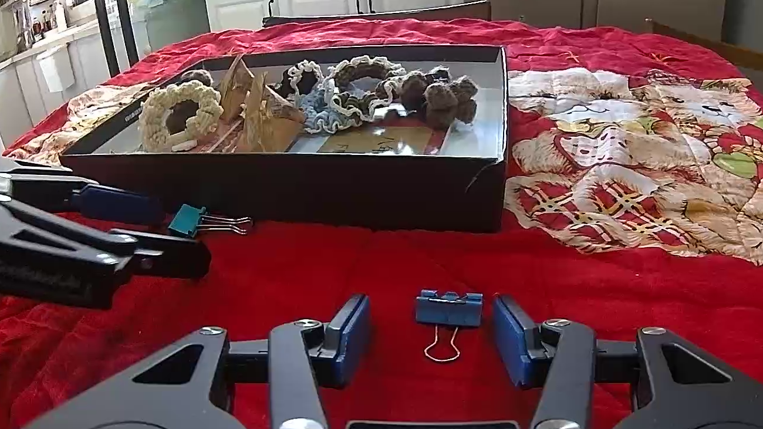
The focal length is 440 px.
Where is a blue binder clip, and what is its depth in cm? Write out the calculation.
Pixel: (448, 307)
Endpoints: (414, 306), (483, 312)
Apparent size = sqrt((483 - 414)**2 + (312 - 306)**2) = 69 px
Physical size ~ 2.7 cm
Depth = focal length * physical size / apparent size = 440 * 2.7 / 69 = 17.2 cm
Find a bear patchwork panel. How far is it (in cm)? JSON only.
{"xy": [669, 156], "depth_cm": 27.6}
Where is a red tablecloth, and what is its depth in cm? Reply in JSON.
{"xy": [669, 297], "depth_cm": 16.8}
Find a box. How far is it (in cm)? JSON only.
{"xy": [376, 198], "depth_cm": 21.3}
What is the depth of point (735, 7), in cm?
114.5
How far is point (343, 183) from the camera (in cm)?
21.1
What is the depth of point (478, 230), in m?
0.215
